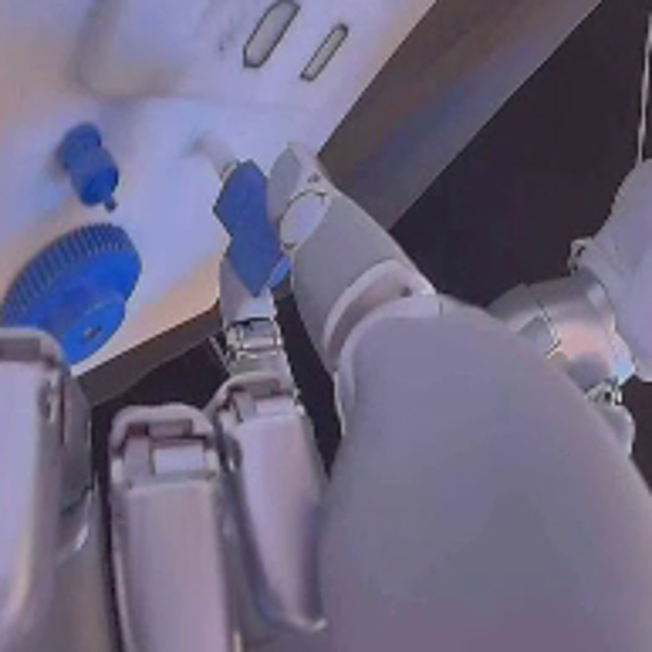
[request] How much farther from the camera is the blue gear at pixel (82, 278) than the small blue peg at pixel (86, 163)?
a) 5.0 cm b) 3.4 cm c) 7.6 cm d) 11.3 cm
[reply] b
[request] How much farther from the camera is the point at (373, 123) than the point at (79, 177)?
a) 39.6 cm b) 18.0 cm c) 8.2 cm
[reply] b
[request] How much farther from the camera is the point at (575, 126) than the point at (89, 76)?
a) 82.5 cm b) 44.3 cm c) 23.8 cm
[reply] b
